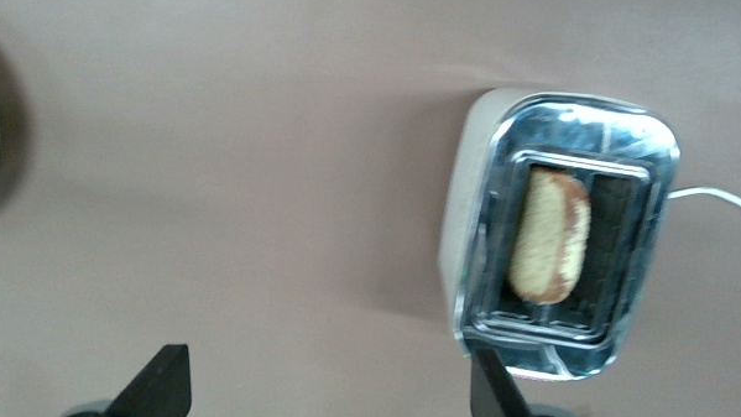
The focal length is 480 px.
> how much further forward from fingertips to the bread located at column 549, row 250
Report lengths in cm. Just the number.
21.4
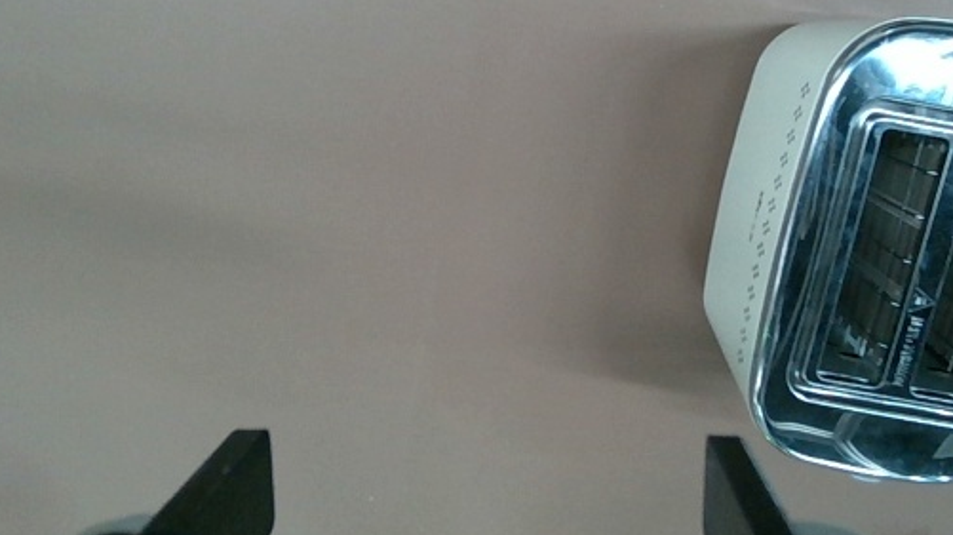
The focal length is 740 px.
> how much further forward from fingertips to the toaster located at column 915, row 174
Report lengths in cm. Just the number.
22.9
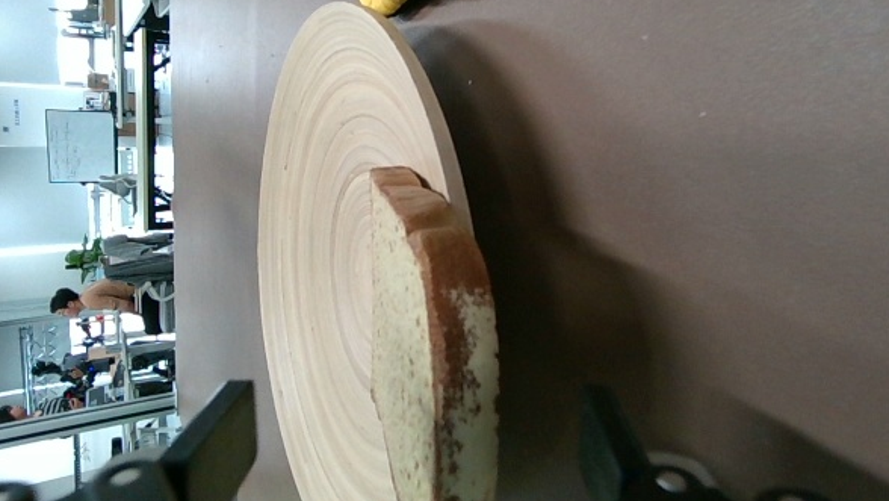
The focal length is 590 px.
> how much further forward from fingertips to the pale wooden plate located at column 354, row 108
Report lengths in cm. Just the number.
14.9
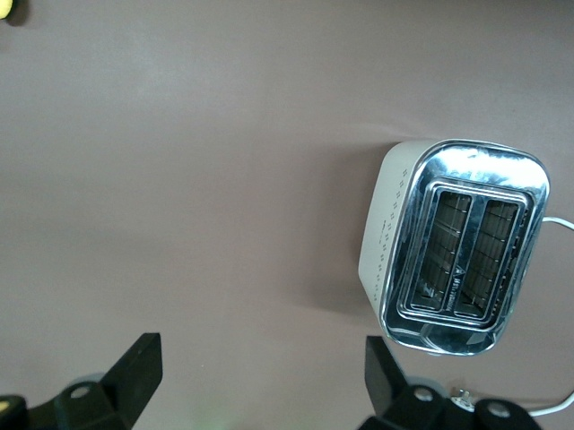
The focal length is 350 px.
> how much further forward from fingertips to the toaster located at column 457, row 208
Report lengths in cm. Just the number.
23.0
